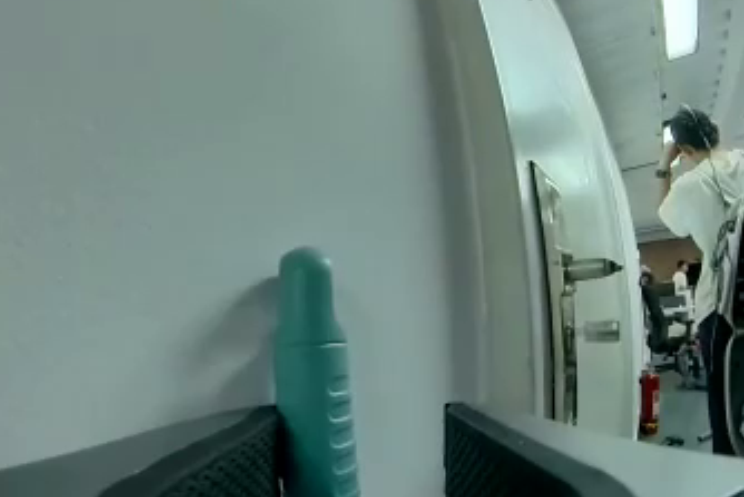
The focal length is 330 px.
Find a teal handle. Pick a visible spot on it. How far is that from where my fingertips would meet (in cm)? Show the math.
Where the fingertips would meet: at (388, 403), depth ≈ 11.0 cm
Teal handle: at (312, 357), depth ≈ 9.0 cm
Ahead = object depth - fingertip depth = 9.0 - 11.0 = -2.0 cm
Right of the fingertips ≈ -2.2 cm
Down from the fingertips ≈ -2.3 cm
Total distance = √(ahead² + right² + down²) = √((-2.0)² + (-2.2)² + (-2.3)²) = 3.8 cm
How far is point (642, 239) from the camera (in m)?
5.011
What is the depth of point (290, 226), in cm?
11.7
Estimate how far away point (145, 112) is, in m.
0.085
